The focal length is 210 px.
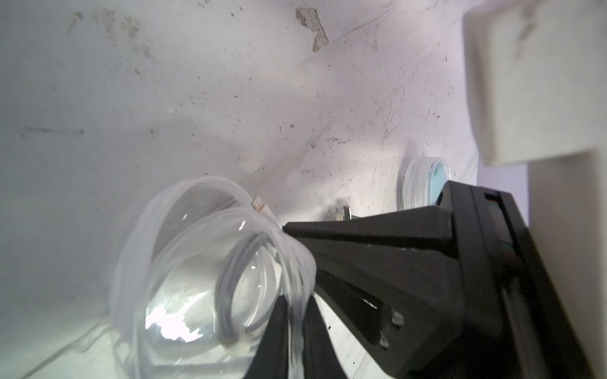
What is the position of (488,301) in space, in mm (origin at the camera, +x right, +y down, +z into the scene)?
(58, 32, 64)

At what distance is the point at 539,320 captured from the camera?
62 millimetres

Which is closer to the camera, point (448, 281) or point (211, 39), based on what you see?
point (448, 281)

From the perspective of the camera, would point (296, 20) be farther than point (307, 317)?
Yes

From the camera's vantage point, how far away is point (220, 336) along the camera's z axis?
0.116m

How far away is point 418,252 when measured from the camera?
8.0 cm

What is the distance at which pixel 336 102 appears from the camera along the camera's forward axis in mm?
186

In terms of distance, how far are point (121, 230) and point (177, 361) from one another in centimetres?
6.9

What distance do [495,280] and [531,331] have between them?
0.013 meters

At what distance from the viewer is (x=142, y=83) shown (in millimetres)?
100

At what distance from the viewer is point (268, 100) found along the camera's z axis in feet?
0.469

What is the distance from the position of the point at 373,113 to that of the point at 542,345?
0.655 feet

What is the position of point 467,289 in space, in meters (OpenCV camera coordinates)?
(0.053, 0.030, 0.067)

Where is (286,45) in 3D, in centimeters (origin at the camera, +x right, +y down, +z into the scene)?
(-0.8, -9.2, 14.8)

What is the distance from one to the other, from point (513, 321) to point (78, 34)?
18.0 centimetres

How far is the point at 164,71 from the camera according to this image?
0.105 meters

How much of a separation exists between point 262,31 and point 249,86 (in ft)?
0.116

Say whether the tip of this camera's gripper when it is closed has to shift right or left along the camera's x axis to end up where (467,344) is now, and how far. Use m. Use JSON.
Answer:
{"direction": "right", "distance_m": 0.051}

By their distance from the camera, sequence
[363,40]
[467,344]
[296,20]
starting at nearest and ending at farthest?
[467,344] < [296,20] < [363,40]

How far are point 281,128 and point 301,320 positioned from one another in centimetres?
11.2

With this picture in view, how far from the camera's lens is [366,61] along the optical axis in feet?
0.687

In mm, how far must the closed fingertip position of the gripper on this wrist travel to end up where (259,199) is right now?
70

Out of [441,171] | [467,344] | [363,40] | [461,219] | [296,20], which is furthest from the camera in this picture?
[441,171]

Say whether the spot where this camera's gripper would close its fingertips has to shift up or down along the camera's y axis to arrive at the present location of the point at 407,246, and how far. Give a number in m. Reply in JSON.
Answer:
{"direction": "up", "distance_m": 0.027}

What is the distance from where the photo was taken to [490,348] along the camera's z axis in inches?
2.49

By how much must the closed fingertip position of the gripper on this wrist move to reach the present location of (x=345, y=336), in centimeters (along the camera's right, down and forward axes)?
(4.8, 9.4, 12.5)

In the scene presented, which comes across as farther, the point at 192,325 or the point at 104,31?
the point at 192,325
